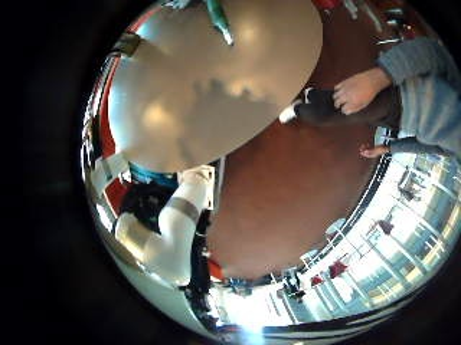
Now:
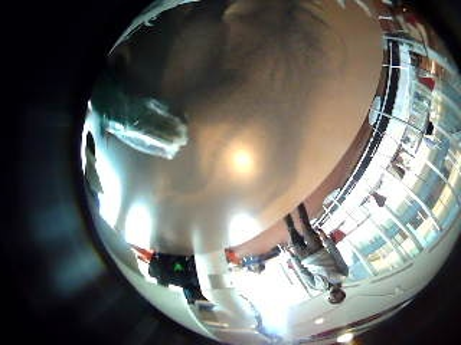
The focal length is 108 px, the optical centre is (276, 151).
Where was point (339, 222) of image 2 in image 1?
[341, 254]
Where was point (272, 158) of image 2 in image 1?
[256, 81]
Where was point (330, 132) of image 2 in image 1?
[282, 79]
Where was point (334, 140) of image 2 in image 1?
[285, 83]
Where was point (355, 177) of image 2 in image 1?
[362, 204]
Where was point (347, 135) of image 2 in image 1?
[295, 85]
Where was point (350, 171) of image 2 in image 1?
[358, 198]
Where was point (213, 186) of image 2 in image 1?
[233, 85]
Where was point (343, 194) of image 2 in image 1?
[349, 224]
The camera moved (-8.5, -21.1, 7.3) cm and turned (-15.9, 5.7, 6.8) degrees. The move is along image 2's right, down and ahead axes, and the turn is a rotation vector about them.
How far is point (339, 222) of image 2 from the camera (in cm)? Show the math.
Match in image 1: (341, 254)
Lens distortion: too large to triangulate
Depth by eye ≈ 243.3 cm
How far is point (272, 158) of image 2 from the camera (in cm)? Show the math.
Match in image 1: (256, 81)
Lens distortion: too large to triangulate
Depth by eye ≈ 8.7 cm
